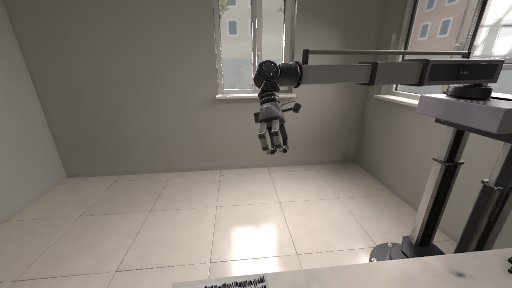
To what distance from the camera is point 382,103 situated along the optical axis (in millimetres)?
2287

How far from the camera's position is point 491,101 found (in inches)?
32.62

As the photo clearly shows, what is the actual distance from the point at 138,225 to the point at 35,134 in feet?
4.988

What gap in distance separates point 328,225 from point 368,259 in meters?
0.367

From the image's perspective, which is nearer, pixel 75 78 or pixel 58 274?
pixel 58 274

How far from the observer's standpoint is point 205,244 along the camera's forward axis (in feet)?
5.147

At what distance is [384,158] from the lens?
90.23 inches

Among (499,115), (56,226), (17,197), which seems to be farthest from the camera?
(17,197)

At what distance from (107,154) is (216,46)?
5.799 ft

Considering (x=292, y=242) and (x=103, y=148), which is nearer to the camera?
(x=292, y=242)

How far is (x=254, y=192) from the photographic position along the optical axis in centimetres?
220.4

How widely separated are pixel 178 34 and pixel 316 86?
1.571 meters

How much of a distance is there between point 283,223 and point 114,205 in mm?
1606

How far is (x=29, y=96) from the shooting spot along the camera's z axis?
2088mm

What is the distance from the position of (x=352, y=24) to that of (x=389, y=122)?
1111 mm

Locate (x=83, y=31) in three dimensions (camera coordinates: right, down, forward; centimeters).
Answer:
(-165.3, -107.8, 201.8)

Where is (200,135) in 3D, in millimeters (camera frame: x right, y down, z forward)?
(-658, -101, 2495)

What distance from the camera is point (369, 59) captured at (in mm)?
2389

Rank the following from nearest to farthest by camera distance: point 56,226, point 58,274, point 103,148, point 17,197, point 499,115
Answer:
1. point 499,115
2. point 58,274
3. point 56,226
4. point 17,197
5. point 103,148

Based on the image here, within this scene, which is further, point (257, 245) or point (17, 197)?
point (17, 197)

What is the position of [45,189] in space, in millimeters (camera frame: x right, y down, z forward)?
(-2217, 479, 2218)

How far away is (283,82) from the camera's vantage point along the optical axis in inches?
25.72

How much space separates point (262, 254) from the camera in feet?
4.868
